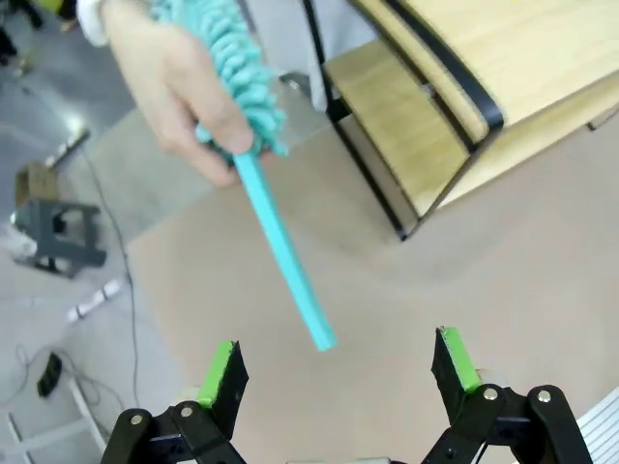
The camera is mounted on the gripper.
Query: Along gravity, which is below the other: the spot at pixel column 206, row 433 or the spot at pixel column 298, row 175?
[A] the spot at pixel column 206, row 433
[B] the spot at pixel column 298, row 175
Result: B
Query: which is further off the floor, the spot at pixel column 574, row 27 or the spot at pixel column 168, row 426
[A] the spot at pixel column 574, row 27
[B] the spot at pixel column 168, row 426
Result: B
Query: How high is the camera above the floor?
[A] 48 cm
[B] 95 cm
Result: A
